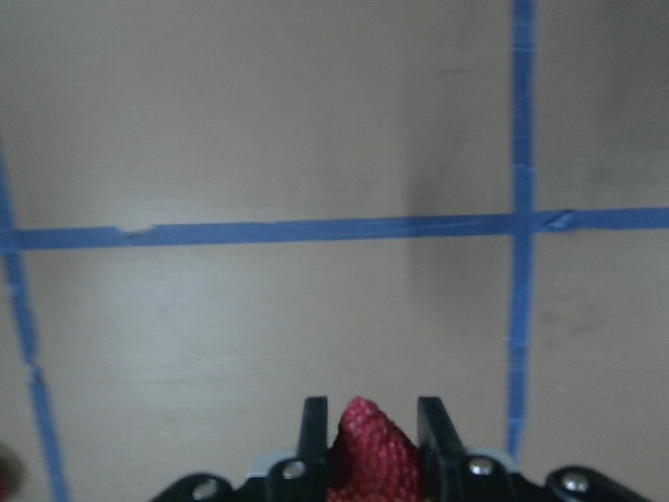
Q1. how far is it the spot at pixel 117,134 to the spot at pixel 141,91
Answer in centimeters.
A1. 2.2

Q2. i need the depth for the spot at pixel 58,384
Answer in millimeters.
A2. 242

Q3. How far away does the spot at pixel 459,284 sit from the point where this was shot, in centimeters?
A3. 23.1

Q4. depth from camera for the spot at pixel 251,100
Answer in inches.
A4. 8.4

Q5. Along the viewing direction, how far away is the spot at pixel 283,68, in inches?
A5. 8.3

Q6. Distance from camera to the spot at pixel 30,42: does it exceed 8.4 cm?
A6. yes

